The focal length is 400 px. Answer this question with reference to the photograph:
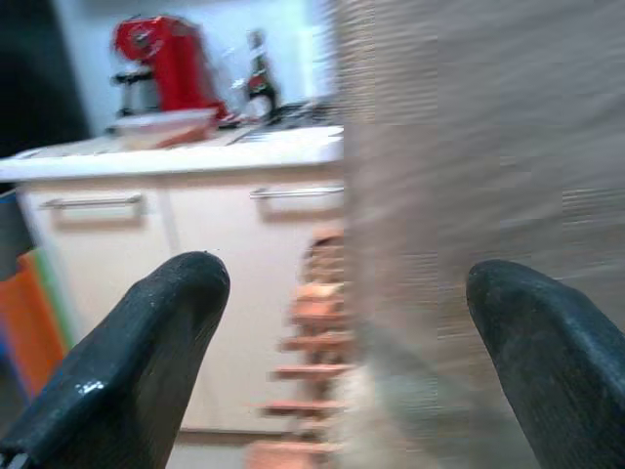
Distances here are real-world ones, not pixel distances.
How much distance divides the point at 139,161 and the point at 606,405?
83.7 centimetres

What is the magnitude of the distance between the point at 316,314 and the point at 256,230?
0.353 m

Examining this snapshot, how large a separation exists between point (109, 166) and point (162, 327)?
0.831 m

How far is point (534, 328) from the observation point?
75mm

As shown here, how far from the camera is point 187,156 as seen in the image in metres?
0.767

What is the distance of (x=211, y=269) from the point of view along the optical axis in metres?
0.094

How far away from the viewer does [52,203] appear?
82.0 cm

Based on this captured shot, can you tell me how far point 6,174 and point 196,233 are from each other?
0.407m

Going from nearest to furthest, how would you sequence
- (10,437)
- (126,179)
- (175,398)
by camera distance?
(10,437), (175,398), (126,179)

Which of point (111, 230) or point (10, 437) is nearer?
point (10, 437)

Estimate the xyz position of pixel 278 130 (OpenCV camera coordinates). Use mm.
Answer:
(-76, -213, 807)

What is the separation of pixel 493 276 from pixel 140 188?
2.698 feet

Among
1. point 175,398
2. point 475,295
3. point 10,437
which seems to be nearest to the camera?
point 10,437

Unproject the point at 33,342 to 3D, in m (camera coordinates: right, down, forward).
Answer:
(-0.633, 0.241, 0.882)

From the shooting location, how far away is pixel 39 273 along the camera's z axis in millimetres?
874

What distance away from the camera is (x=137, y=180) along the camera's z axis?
799 mm

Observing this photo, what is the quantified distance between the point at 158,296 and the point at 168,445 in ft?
0.093

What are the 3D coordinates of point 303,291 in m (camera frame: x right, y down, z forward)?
(-0.017, 0.076, 0.528)

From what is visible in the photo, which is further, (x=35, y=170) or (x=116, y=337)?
(x=35, y=170)

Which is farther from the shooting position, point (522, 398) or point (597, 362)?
point (522, 398)

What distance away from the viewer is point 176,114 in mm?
878

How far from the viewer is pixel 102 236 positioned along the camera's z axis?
843mm

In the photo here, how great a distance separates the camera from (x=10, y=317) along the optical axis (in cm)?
83.5
